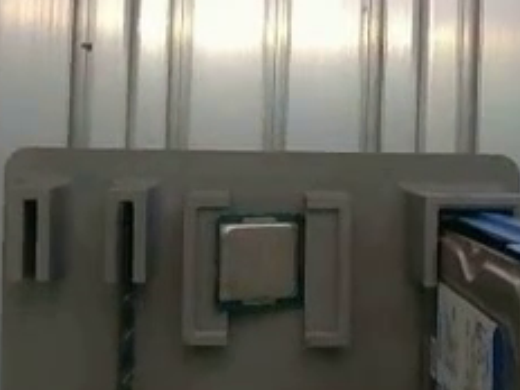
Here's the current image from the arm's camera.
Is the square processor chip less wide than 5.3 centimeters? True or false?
true
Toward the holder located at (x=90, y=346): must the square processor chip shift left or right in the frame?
left
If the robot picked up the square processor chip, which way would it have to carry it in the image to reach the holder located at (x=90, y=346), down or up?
down
